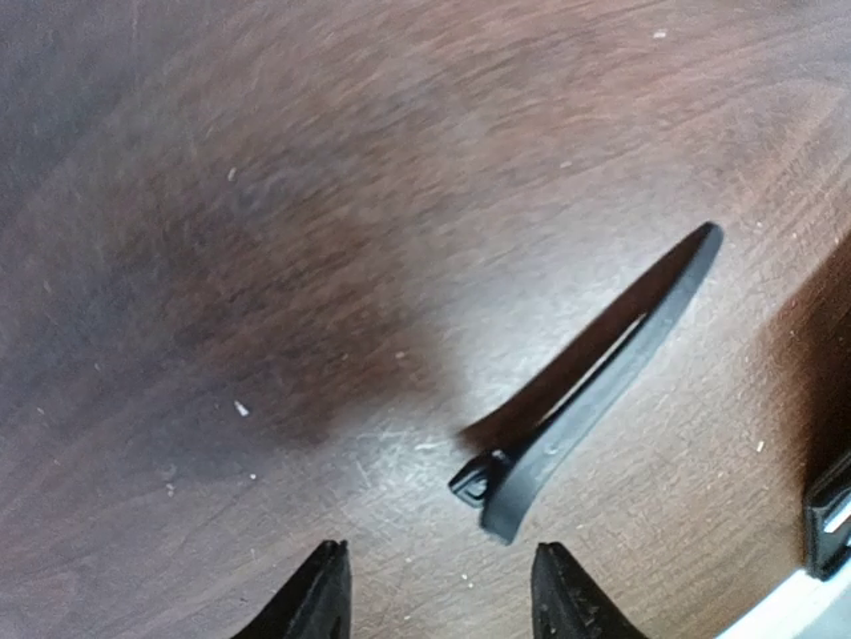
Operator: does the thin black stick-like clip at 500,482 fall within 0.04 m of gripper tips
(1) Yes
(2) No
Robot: 1
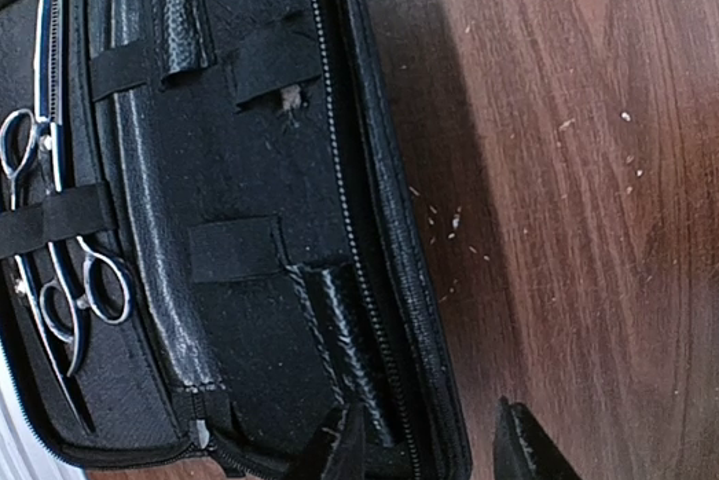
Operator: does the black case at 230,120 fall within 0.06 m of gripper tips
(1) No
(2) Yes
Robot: 1
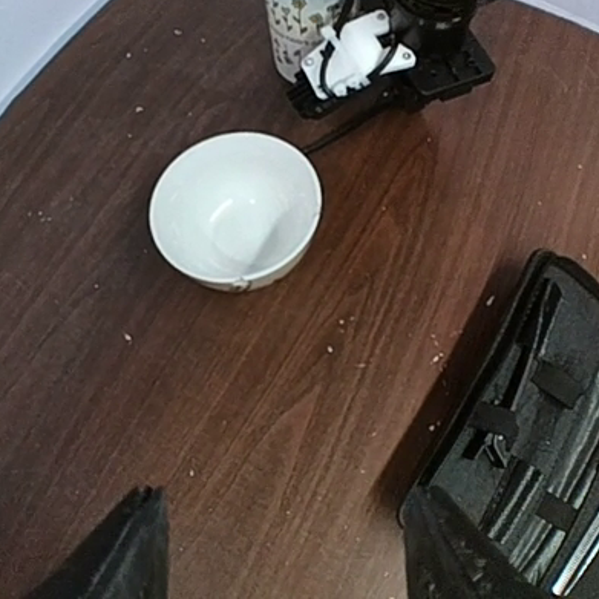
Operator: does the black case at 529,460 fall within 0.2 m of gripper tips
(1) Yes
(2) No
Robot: 2
